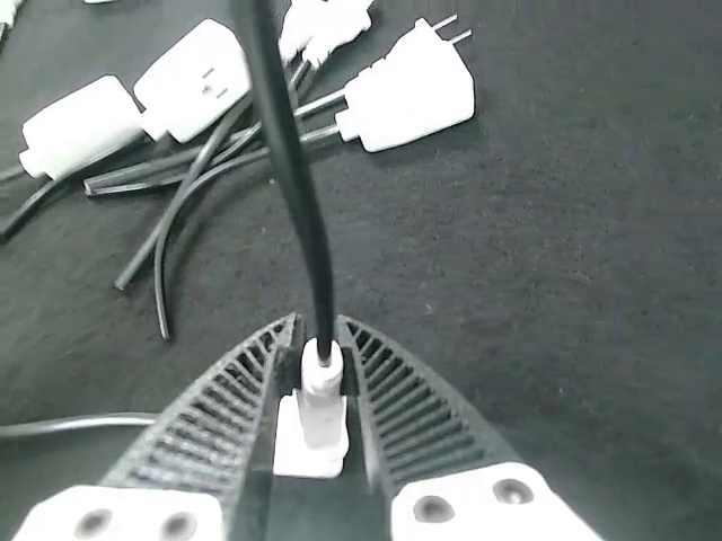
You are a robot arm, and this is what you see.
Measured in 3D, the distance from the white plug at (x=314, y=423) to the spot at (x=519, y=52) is 7.0 in.
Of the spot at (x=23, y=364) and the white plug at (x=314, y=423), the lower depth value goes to the white plug at (x=314, y=423).
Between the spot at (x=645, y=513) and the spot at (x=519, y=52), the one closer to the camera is the spot at (x=645, y=513).
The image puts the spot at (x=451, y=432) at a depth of 3.6 in.
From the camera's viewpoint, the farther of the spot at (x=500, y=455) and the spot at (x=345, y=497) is the spot at (x=345, y=497).
